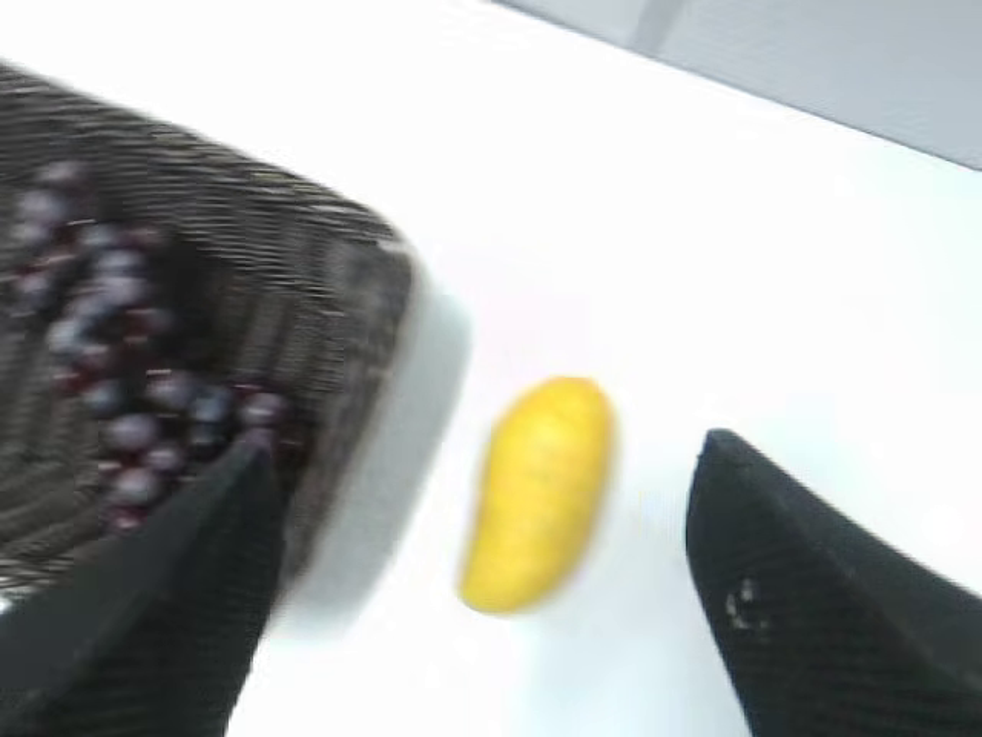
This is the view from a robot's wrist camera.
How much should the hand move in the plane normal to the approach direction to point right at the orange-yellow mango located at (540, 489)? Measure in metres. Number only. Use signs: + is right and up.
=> 0.028, -0.131
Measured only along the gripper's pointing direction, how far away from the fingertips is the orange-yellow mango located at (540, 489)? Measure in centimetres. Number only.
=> 18.5
